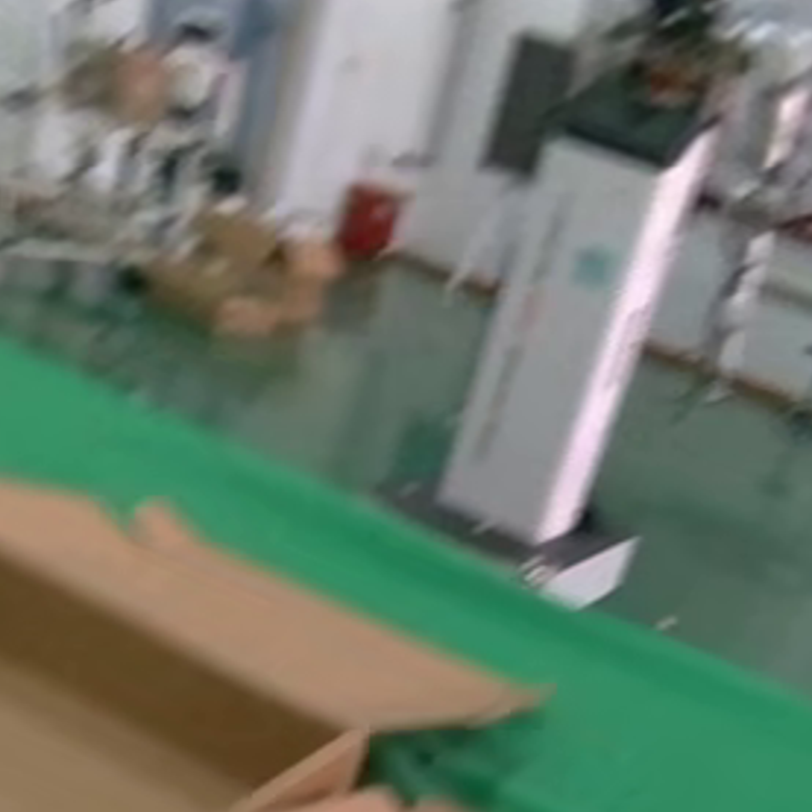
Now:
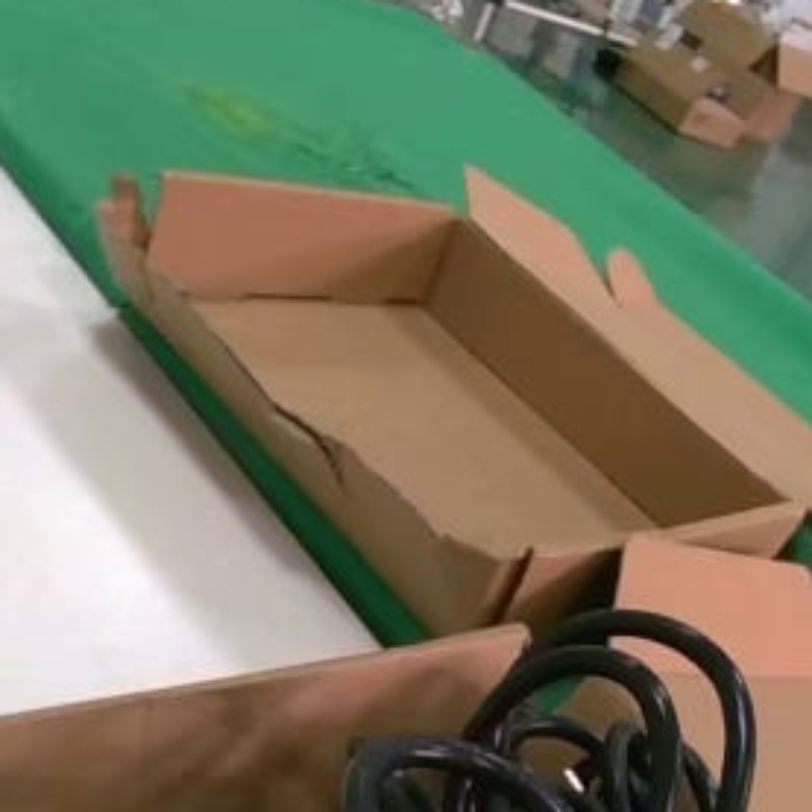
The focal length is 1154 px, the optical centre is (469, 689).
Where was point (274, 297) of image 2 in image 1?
out of view
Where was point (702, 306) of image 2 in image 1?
[243, 531]
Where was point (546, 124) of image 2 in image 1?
[50, 388]
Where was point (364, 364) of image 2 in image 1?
out of view
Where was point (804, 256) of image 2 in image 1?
[367, 413]
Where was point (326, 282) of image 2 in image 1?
out of view
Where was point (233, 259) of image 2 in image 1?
out of view
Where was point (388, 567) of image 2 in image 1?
out of view
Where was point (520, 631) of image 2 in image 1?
out of view
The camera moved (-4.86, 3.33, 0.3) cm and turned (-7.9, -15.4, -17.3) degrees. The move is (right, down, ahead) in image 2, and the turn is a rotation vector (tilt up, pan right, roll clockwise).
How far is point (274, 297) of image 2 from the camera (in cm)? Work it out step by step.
In image 1: out of view, so can't triangulate
Depth ≈ 53.4 cm
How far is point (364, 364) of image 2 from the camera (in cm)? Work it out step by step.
In image 1: out of view, so can't triangulate
Depth ≈ 52.7 cm
